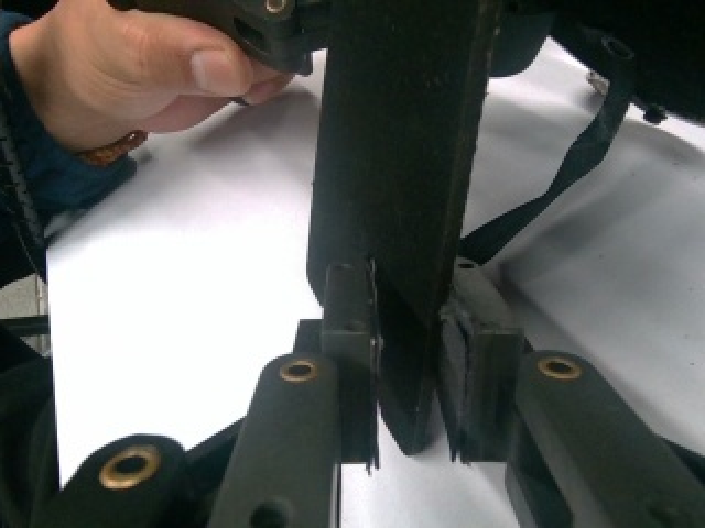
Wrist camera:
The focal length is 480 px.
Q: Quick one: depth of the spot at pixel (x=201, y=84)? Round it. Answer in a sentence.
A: The camera is 0.15 m from the spot at pixel (x=201, y=84).
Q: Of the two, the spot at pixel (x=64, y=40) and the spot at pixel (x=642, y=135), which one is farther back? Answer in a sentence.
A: That's the spot at pixel (x=64, y=40).
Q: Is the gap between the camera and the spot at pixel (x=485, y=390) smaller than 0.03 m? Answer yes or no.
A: no
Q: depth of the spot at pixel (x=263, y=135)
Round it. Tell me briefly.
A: Around 0.23 m.
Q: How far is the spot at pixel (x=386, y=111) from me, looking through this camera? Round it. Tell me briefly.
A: Around 0.09 m.
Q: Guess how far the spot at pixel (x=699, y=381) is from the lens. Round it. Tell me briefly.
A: About 0.10 m.
